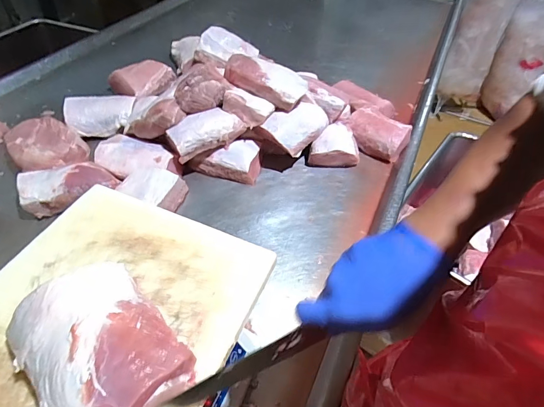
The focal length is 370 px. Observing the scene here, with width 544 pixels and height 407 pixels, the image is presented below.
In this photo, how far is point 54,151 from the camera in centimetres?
79.8

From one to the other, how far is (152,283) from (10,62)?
2.009 meters

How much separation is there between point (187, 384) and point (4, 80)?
44.97 inches

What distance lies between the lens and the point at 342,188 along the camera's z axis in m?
0.854

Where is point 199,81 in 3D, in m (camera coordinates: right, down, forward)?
(-0.162, -0.272, 0.820)

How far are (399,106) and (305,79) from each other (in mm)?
397

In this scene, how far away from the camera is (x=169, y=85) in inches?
43.23

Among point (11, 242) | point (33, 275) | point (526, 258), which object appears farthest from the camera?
point (11, 242)

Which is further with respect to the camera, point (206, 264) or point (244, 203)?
point (244, 203)

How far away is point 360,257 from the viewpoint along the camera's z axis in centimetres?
33.1

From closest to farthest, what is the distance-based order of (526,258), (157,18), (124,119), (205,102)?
1. (526,258)
2. (205,102)
3. (124,119)
4. (157,18)

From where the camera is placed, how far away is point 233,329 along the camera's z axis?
1.394 ft

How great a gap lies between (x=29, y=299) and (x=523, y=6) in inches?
111.56

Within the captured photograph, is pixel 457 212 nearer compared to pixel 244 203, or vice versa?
pixel 457 212

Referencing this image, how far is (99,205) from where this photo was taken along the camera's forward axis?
538 mm

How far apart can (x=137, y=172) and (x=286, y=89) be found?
372mm

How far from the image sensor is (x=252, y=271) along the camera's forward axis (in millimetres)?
473

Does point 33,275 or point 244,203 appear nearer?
point 33,275

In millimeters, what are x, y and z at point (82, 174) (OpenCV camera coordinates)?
(-390, -60, 752)

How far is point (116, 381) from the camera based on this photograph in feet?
1.068

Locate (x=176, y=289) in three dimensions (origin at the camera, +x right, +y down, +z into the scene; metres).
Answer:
(-0.117, 0.106, 0.451)

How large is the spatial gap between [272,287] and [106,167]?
0.455 meters

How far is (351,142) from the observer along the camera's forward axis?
0.895 m
